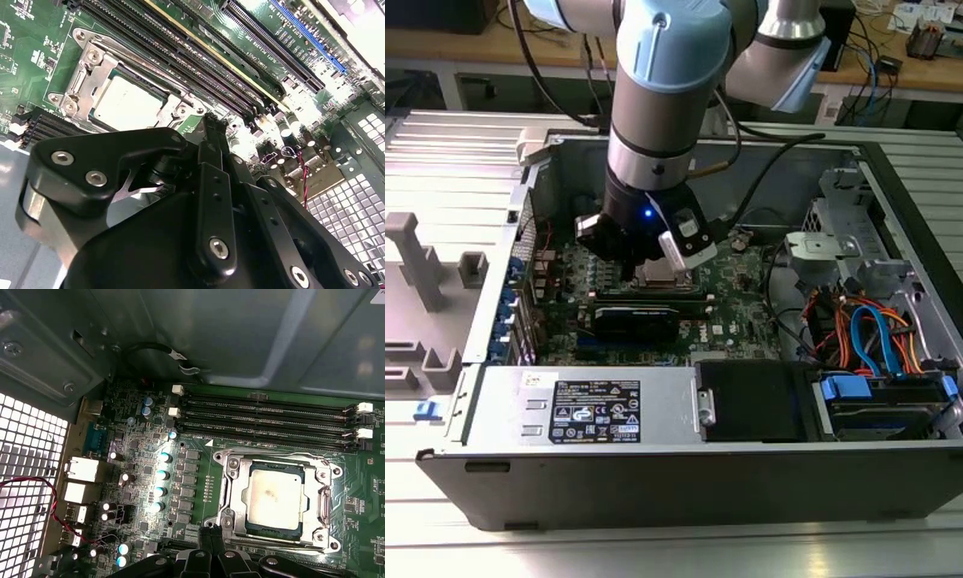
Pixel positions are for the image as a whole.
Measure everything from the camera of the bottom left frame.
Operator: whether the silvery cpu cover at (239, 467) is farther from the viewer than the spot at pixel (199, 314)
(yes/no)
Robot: Yes
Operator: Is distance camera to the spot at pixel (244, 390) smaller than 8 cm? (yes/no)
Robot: No
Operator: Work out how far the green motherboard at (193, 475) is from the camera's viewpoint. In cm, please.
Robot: 19.8 cm
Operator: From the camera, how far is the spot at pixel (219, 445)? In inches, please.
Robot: 8.0 in
